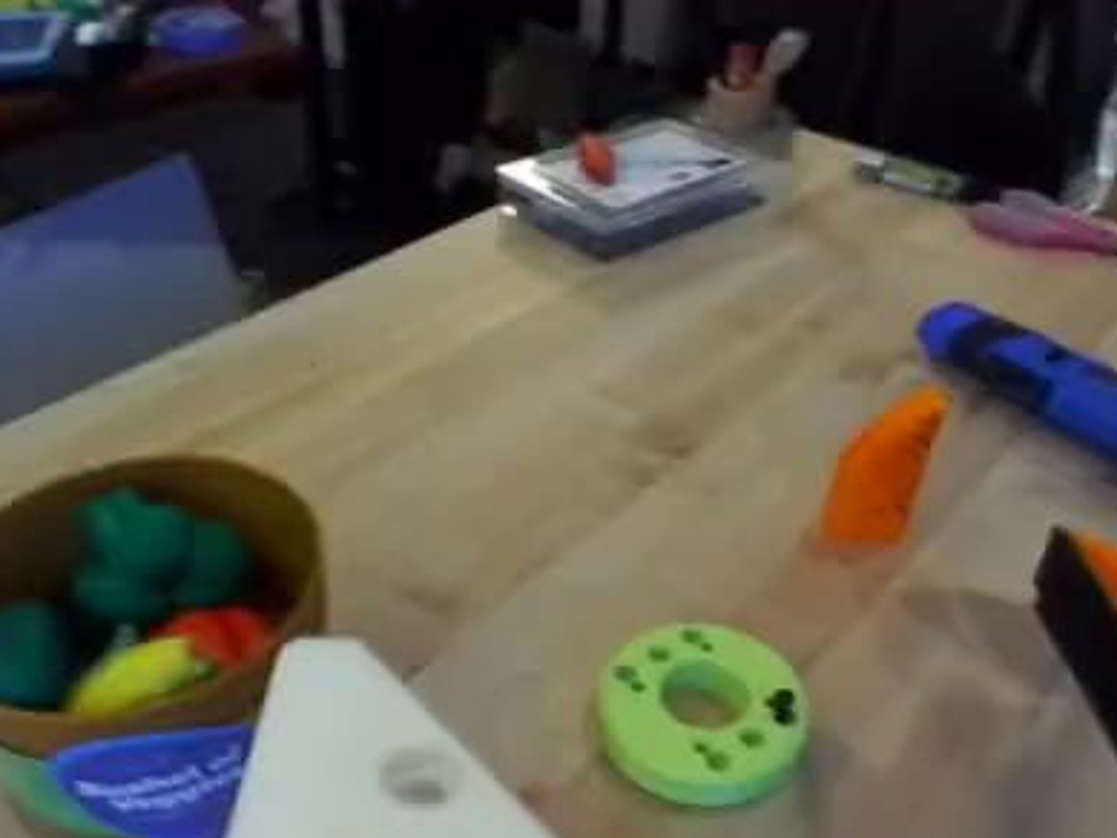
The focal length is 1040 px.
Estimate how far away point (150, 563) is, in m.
0.393
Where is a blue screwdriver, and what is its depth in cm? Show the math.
Pixel: (1081, 400)
Endpoints: (1075, 440), (1111, 368)
Apparent span = √((1111 - 1075)² + (440 - 368)²) = 80 px
Actual span ≈ 4.6 cm
Distance from the camera = focal length · actual span / apparent span = 1040 · 4.6 / 80 = 59.8 cm
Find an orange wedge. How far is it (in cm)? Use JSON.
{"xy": [882, 469], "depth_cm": 51.7}
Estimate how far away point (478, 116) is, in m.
2.631
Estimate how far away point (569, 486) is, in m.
0.579
